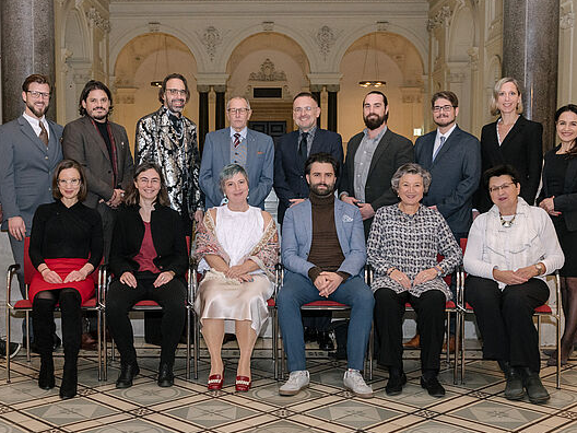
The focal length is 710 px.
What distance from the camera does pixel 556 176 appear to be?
5794 millimetres

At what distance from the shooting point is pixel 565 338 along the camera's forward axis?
231 inches

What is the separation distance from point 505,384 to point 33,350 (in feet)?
12.5

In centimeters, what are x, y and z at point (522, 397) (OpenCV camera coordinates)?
(164, 127, 498)

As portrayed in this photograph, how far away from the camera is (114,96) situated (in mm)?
23217

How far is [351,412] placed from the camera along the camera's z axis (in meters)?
4.64

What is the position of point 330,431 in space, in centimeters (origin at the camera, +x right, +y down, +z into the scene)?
(25, 130, 428)

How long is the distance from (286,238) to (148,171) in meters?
1.19

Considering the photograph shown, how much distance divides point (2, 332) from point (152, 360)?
1.62 metres

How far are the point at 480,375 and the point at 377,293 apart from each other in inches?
45.5

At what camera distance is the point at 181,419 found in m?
4.47

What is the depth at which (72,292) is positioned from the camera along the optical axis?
5.10 metres

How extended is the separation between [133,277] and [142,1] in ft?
56.9

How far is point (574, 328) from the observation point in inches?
232

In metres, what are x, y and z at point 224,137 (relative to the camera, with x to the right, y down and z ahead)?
(-0.54, -0.66, 5.90)

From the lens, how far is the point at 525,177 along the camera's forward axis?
5690mm

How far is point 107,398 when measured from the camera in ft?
16.0

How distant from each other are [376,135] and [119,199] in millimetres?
2179

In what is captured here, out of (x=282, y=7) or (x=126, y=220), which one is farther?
(x=282, y=7)

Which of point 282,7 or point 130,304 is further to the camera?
point 282,7

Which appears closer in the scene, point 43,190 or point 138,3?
point 43,190
